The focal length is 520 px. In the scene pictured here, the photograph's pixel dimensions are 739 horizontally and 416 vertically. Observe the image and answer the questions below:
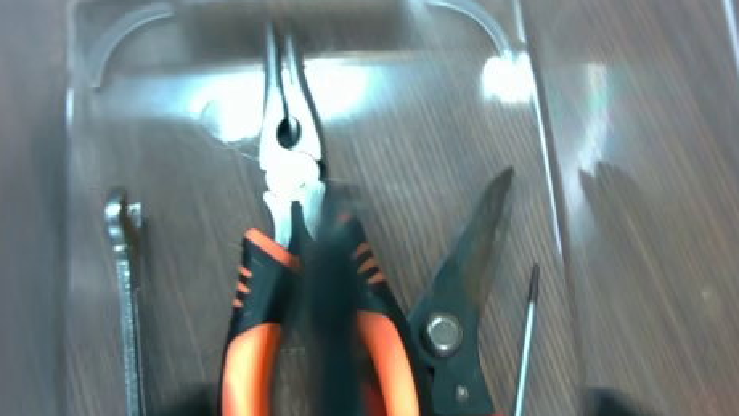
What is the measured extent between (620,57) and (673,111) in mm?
28

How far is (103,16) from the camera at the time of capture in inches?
7.33

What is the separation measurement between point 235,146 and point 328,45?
0.049 metres

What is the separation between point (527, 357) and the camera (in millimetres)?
168

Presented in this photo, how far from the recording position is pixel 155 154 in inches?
6.93

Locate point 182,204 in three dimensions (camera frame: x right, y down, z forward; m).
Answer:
(-0.060, -0.001, 0.173)

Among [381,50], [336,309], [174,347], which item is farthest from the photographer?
[381,50]

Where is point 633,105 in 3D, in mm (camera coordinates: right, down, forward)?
(98, -38, 187)

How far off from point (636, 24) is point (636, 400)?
13.8 centimetres

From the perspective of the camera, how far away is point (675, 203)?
181 millimetres

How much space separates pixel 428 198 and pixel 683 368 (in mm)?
106

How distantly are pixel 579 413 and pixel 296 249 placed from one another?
10.7 cm

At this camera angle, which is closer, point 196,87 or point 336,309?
point 336,309

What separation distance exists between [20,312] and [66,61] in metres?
0.083

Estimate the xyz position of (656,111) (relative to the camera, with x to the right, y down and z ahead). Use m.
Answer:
(0.107, -0.036, 0.187)

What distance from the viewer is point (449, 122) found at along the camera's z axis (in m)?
0.184

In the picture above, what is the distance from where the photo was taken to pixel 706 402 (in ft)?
0.552

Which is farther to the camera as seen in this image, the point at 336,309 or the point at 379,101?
the point at 379,101

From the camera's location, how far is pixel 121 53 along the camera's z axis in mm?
183

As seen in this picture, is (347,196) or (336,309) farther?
(347,196)

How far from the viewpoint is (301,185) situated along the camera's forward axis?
16.0 centimetres

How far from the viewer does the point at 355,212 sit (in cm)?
17.6

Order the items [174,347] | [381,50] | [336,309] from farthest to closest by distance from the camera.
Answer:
[381,50] > [174,347] > [336,309]
